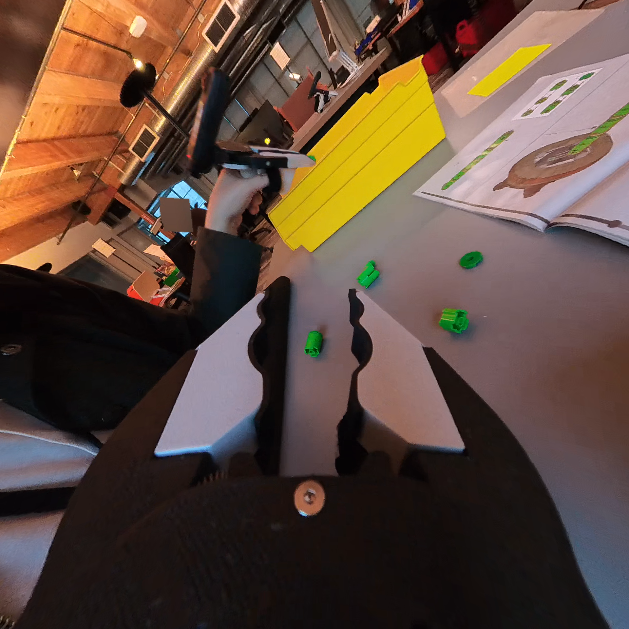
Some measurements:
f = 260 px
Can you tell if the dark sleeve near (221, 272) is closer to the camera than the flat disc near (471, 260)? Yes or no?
No.

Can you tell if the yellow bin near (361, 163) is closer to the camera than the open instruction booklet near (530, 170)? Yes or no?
No.

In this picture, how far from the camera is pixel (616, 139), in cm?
Its depth is about 18.0 centimetres.

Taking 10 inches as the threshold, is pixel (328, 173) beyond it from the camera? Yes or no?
Yes.

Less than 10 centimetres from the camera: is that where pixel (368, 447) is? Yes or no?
Yes.

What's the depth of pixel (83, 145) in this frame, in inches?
Estimated at 181.3 inches.

